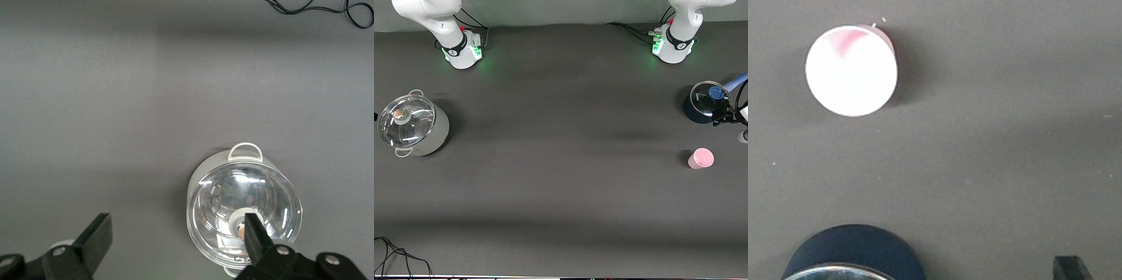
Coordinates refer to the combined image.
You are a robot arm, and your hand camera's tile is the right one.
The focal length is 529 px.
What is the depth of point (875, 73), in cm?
44.5
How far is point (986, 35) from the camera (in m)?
0.509
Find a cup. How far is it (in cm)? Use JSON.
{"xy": [851, 71], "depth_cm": 44.8}
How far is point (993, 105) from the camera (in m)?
0.527
